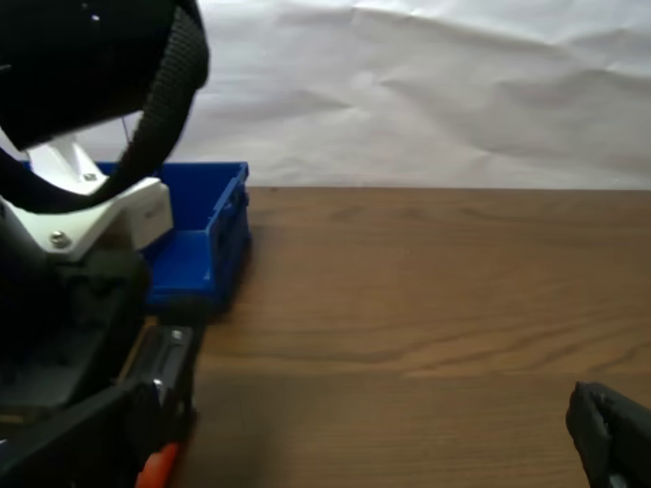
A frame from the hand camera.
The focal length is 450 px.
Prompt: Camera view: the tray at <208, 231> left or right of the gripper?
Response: left

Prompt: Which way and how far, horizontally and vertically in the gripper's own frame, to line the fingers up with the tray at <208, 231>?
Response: left 5.0 inches, down 3.0 inches

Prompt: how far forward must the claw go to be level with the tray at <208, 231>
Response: about 9.1 inches

